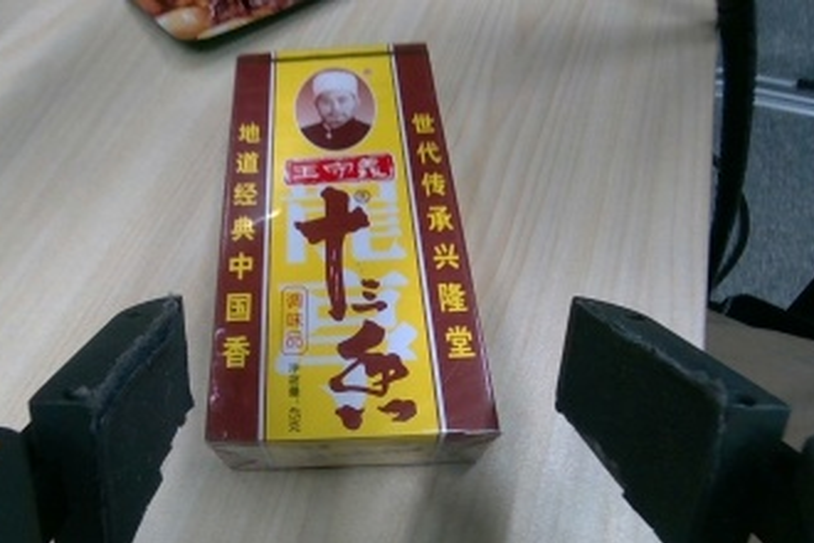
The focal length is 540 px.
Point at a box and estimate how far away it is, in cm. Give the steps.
Location: (349, 248)
Edges: (220, 260), (464, 252)
Size in the image = √((464 - 220)² + (260 - 252)²) = 244 px
Actual size ≈ 5.7 cm
Depth = focal length · actual size / size in the image = 540 · 5.7 / 244 = 12.6 cm
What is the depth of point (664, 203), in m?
0.16
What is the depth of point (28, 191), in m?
0.17
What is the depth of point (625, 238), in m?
0.15
